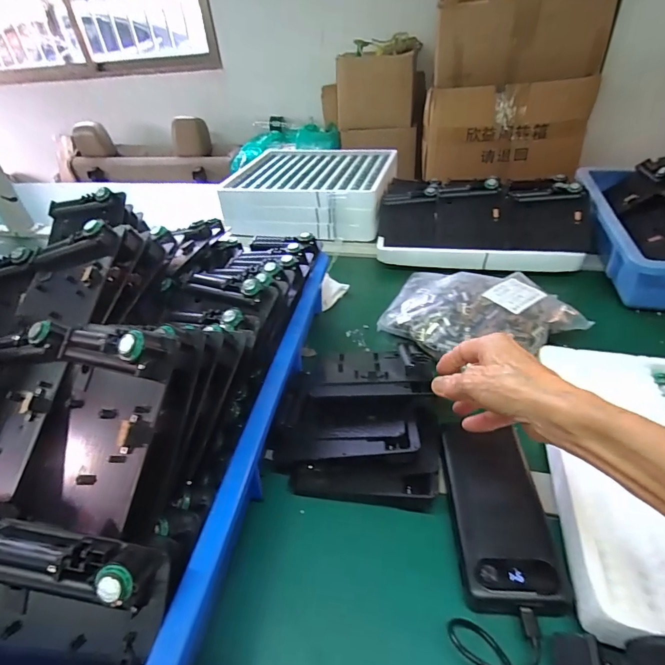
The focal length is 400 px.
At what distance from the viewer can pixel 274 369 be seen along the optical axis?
0.396 metres

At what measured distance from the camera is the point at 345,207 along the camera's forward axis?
0.734 meters

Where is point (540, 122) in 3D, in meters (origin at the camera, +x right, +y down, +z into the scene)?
(0.871, -0.880, 1.669)

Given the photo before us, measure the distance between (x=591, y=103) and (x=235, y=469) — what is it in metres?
2.063

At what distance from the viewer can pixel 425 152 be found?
1.904 m

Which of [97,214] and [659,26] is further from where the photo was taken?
[659,26]

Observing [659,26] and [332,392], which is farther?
[659,26]

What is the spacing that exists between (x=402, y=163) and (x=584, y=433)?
81.20 inches

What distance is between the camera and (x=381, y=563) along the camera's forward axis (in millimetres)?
346

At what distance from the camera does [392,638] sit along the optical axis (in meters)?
0.299

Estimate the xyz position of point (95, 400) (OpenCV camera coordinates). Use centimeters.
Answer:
(-16.7, 4.8, 28.2)

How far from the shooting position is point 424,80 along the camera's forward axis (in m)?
2.108

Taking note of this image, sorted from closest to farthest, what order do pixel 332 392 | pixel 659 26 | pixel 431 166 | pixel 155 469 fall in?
pixel 155 469 → pixel 332 392 → pixel 659 26 → pixel 431 166

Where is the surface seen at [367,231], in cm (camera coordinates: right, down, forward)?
(6.6, -19.3, 76.3)

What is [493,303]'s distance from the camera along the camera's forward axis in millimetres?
497

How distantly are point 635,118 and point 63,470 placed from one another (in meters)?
2.081

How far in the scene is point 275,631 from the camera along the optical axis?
297 mm

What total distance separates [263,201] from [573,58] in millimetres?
1545

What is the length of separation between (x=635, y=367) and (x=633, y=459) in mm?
300

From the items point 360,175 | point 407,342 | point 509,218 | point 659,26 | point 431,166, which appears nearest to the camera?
point 407,342

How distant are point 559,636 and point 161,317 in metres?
0.418

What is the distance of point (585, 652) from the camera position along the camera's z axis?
0.249m

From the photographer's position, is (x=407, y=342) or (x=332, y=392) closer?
(x=332, y=392)
